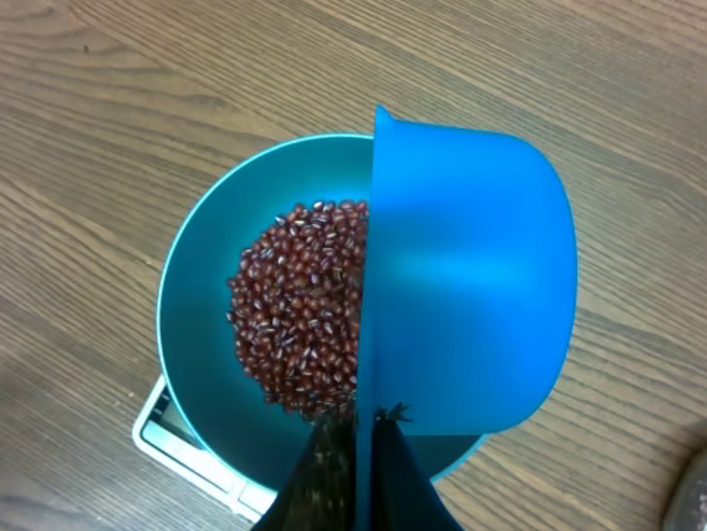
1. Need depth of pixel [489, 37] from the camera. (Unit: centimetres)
about 33.1 cm
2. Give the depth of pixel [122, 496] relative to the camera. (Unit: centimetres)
about 31.3 cm
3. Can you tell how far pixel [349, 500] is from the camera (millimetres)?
about 62 mm
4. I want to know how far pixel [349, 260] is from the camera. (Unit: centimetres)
about 26.5 cm
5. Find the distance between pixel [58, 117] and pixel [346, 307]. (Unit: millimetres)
about 254 mm
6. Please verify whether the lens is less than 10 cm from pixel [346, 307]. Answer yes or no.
no
